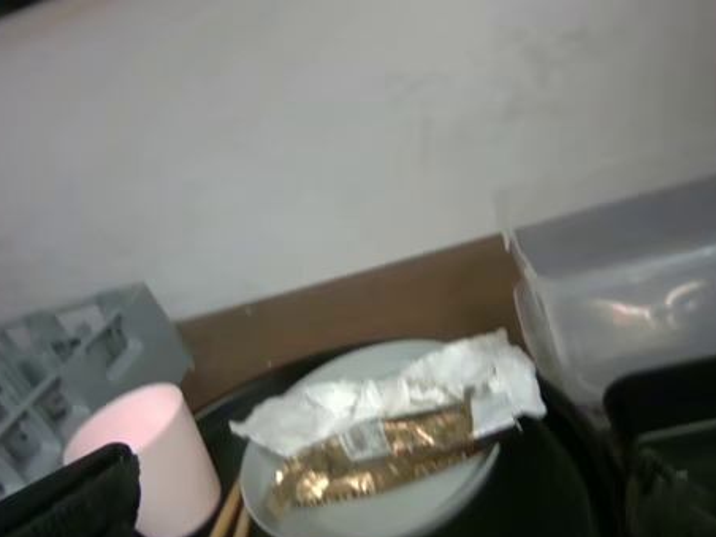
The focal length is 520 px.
**Question:** Please state the horizontal and vertical adjustment that aligns the gripper's axis with the plate located at (369,476). Round it.
**Answer:** Left 0 in / down 7 in

**Question:** In the approach direction, what's the distance between the fingertips and the plate located at (369,476)? Round it.
**Answer:** Approx. 7 in

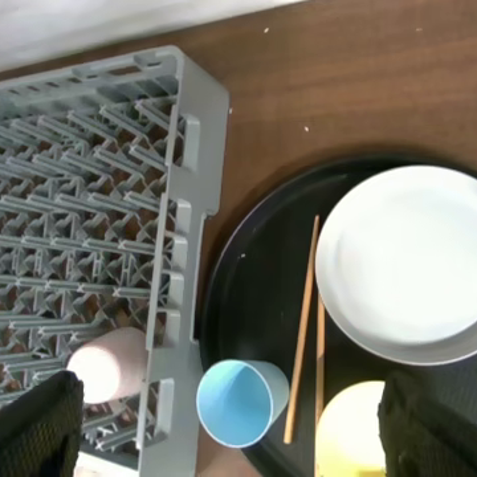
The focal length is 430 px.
**Question:** In the approach direction, what's the distance between the fingertips and the white plate located at (424,263)? Round it.
**Answer:** Approx. 12 in

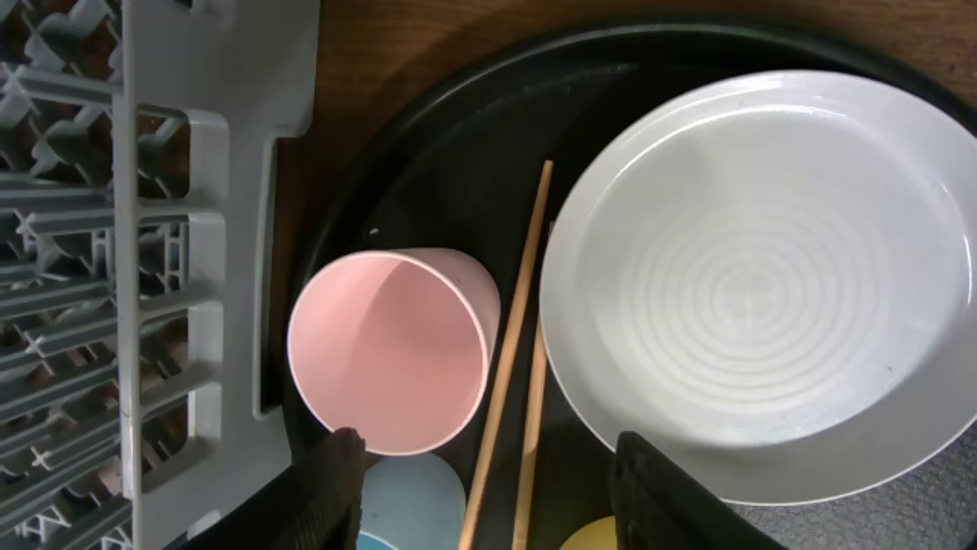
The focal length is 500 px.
**Question:** In the approach direction, what's the distance between the fingertips and the plate located at (764,283)? Round it.
**Answer:** Approx. 5 in

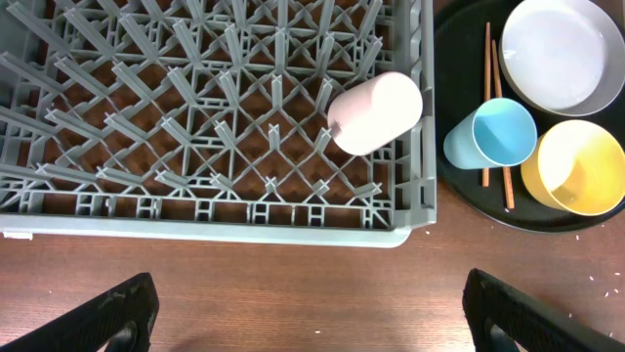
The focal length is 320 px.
**Question:** In the approach direction, what's the distance between the fingertips and the dishwasher rack located at (196,117)? Round it.
**Answer:** Approx. 12 in

